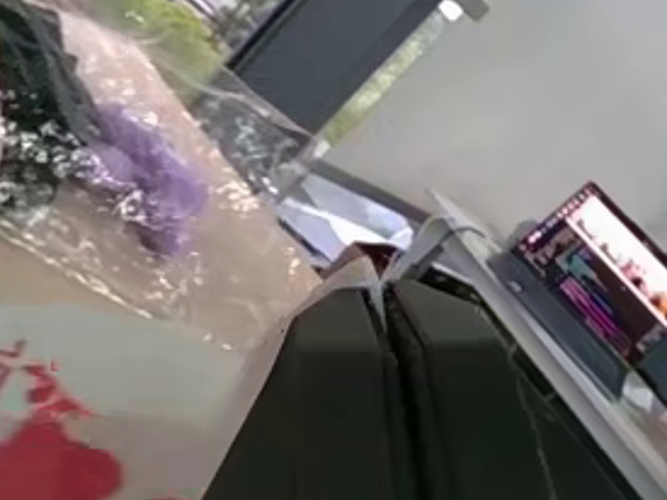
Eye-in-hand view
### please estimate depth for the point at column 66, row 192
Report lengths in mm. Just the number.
496

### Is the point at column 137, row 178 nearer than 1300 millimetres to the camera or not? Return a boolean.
true

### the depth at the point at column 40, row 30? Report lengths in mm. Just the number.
471

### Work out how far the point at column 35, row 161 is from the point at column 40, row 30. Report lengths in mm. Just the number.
67

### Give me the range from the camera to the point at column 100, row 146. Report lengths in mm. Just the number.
517

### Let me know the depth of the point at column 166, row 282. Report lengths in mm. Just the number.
528

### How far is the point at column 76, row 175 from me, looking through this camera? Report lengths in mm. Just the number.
496

